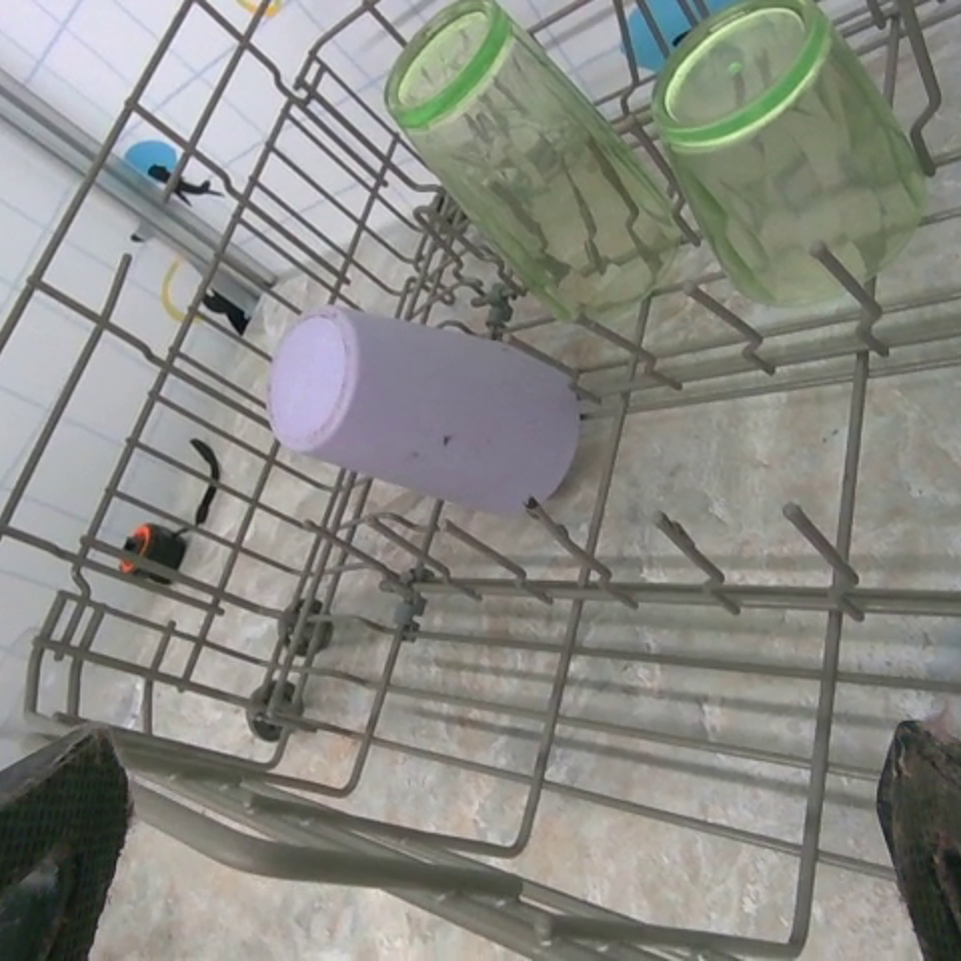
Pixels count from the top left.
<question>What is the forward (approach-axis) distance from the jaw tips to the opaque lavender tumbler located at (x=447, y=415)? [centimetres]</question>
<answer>23.2 centimetres.</answer>
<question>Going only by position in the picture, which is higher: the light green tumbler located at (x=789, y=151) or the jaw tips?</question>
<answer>The light green tumbler located at (x=789, y=151).</answer>
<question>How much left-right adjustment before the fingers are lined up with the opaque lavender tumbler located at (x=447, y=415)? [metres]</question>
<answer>Left by 0.020 metres.</answer>
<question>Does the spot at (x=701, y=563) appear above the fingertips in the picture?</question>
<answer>Yes.</answer>
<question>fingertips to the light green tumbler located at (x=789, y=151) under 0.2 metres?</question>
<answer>No.</answer>
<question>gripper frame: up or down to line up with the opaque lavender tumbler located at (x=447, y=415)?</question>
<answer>Down.</answer>
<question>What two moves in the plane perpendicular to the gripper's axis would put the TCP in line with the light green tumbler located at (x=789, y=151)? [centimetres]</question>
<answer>Right by 9.8 centimetres / up by 5.8 centimetres.</answer>
